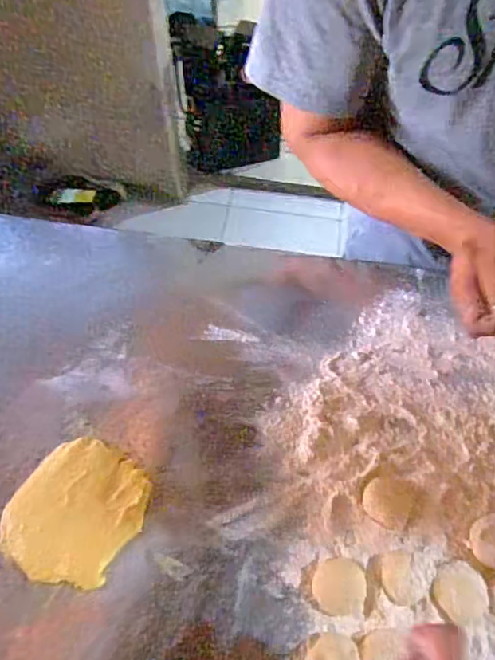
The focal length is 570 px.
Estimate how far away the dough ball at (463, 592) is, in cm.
49.3
